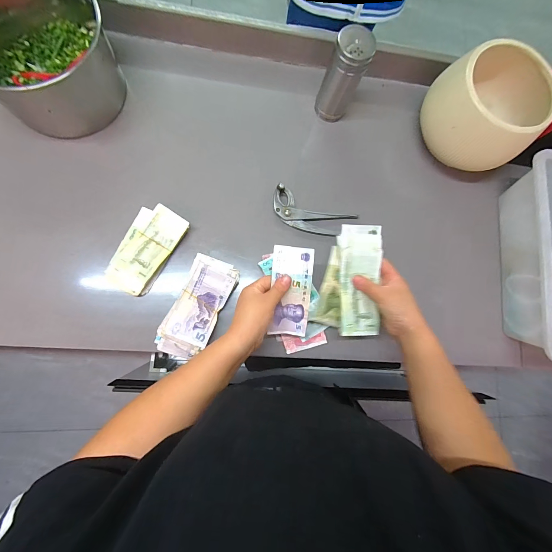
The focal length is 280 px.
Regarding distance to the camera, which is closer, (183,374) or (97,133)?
(183,374)

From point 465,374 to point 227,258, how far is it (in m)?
1.302

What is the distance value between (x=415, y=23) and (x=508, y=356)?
72.56 inches

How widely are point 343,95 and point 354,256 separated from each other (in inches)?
11.62

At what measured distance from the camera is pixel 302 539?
31.8 centimetres

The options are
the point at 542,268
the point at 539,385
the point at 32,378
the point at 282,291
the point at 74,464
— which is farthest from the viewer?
the point at 539,385

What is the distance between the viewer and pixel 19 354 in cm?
111.1

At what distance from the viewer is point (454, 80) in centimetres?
43.9

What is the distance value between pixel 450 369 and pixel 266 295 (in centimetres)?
25.3

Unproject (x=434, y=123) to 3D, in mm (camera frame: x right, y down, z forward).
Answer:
(272, -262, 480)

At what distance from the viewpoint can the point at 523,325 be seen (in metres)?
0.465

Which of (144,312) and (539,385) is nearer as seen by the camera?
(144,312)

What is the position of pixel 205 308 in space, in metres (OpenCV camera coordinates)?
(-0.115, 0.053, 0.451)

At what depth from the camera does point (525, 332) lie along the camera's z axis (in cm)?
46.1

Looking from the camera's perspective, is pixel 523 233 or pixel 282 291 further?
pixel 523 233

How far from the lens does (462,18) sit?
1432mm

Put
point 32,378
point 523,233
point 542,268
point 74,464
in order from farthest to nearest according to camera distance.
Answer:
point 32,378, point 523,233, point 542,268, point 74,464

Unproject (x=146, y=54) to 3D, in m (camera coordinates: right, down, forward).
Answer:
(-0.236, -0.405, 0.509)

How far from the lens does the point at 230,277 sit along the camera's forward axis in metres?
0.438

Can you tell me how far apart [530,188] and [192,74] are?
0.647 metres

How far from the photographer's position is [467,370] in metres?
1.259

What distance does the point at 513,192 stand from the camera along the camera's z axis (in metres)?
0.506

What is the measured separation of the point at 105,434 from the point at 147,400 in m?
0.047
